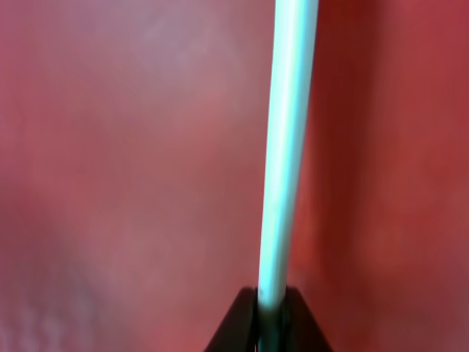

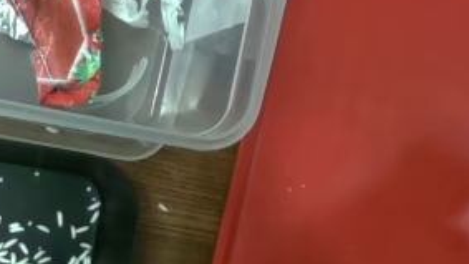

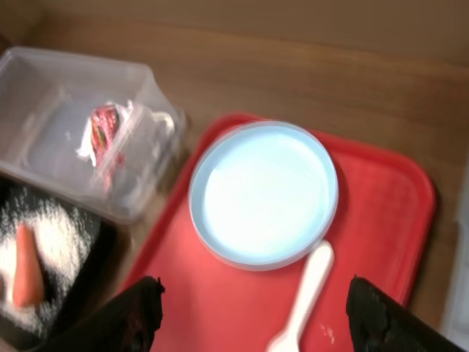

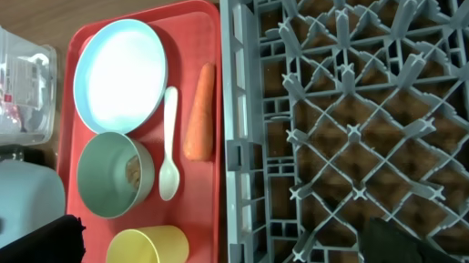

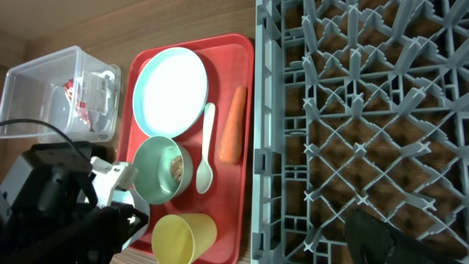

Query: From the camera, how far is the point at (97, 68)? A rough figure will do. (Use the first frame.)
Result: approximately 12 cm
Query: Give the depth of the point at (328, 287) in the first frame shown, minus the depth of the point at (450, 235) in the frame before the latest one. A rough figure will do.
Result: -19 cm
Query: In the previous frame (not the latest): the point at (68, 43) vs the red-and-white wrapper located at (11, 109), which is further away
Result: the point at (68, 43)
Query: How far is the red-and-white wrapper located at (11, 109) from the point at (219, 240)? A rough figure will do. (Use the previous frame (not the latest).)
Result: approximately 39 cm
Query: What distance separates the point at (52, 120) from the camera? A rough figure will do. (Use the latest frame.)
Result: approximately 66 cm
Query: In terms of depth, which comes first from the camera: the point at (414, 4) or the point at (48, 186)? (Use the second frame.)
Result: the point at (48, 186)
